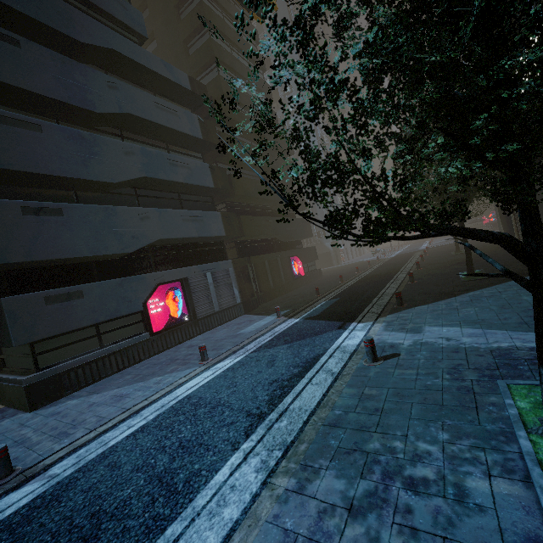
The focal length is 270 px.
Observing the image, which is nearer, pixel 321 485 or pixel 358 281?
pixel 321 485

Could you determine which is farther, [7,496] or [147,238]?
[147,238]

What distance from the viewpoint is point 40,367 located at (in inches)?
343

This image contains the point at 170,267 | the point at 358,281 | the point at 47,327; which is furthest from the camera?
the point at 358,281

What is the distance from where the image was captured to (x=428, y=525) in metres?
2.50

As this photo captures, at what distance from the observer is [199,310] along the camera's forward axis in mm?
13953

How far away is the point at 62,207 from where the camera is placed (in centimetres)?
971

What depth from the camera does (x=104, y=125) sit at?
41.9 ft

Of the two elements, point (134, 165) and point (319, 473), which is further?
point (134, 165)

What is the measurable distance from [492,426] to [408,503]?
5.47 feet

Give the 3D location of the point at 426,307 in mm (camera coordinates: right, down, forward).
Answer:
(5333, 1242, 9352)

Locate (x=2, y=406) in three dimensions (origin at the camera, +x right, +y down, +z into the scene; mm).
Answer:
(-9164, 4618, 9266)

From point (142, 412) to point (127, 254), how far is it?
24.4ft

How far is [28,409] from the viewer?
8055 millimetres

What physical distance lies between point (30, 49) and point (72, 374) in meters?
11.6

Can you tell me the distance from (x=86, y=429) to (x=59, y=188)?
9377 mm

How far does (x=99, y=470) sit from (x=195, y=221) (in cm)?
1203

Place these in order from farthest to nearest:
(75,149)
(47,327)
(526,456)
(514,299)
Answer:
(75,149)
(47,327)
(514,299)
(526,456)

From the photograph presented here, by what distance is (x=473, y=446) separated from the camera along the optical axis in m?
3.24

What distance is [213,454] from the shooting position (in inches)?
169

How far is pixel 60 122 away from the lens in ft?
37.4

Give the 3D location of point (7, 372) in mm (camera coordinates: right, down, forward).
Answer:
(-9590, 3679, 9852)

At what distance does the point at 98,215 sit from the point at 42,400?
21.7 ft
